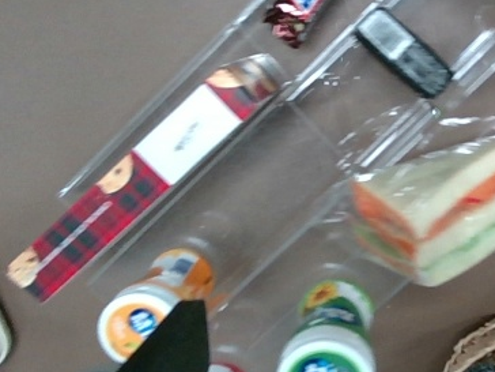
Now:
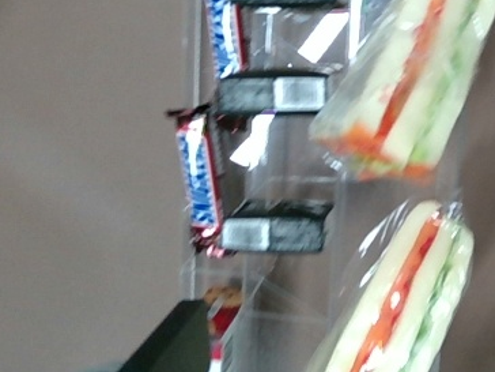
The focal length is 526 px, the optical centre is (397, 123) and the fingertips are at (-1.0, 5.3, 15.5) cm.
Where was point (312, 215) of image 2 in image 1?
[444, 65]
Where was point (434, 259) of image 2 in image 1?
out of view
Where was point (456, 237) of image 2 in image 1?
out of view
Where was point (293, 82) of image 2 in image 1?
out of view
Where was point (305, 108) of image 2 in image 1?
out of view
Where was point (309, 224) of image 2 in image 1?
[442, 69]
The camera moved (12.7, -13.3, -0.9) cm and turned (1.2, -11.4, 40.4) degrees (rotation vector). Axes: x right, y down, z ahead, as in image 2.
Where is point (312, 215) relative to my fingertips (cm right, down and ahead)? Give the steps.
Match in image 1: (444, 65)
Lens distortion: small
Without the rotation = (444, 65) rotated by (-1.2, 11.4, -40.4) degrees = (496, 21)
Parallax in y = 21 - 215 = -194 px
Pixels from centre = 21 - 123 = -102 px
Depth = (focal length · move down - pixels from centre · move ahead) / parallax = (526 · (-13.3) - (-102) · (-0.9)) / (-194) = (-6995.8 - 91.8) / (-194) = -7087.6 / (-194) = 36.5 cm
Right of the camera = (x - centre x) · depth / focal length = (312 - 397) · 36.5 / 526 = -5.9 cm
Down from the camera = (y - centre y) · depth / focal length = (215 - 123) · 36.5 / 526 = 6.4 cm
Offset = (right, down, depth) - fingertips = (-5.9, 6.4, 36.5) - (-1.0, 5.3, 15.5) = (-4.9, 1.1, 21.0) cm
Is that point where the fingertips would close? no
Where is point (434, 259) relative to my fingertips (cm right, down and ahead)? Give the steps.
Match in image 1: out of view, so can't triangulate
Estimated depth ≈ 31.5 cm
Right of the camera = (x - centre x) · depth / focal length = (434 - 397) · 31.5 / 526 = 2.2 cm
Down from the camera = (y - centre y) · depth / focal length = (259 - 123) · 31.5 / 526 = 8.1 cm
Offset = (right, down, depth) - fingertips = (2.2, 8.1, 31.5) - (-1.0, 5.3, 15.5) = (3.2, 2.8, 16.0) cm
Is that point where the fingertips would close? no
